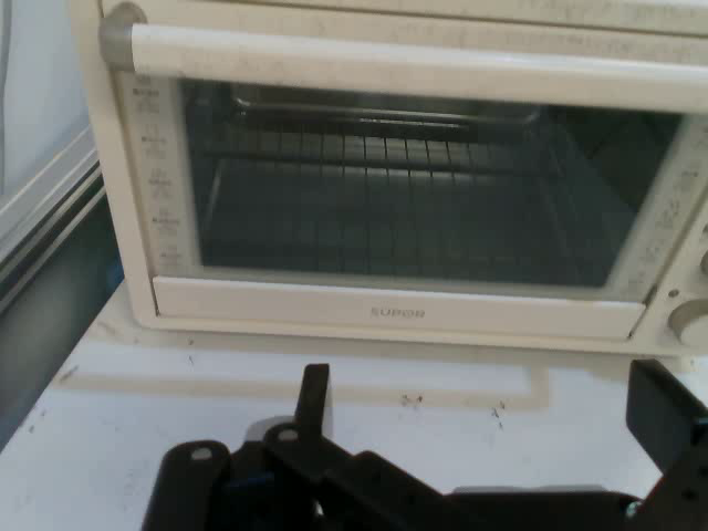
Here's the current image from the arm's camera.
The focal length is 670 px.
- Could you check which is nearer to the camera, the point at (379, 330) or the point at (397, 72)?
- The point at (397, 72) is nearer the lens.
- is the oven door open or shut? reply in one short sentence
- the oven door is shut.
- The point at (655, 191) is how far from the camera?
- About 45.0 centimeters.
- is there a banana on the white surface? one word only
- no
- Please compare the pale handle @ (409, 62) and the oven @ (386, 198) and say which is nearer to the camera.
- Looks like the pale handle.
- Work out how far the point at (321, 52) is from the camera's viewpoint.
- It's roughly 35.5 centimeters from the lens.
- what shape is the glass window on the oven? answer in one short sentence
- the oven's glass window is rectangular.
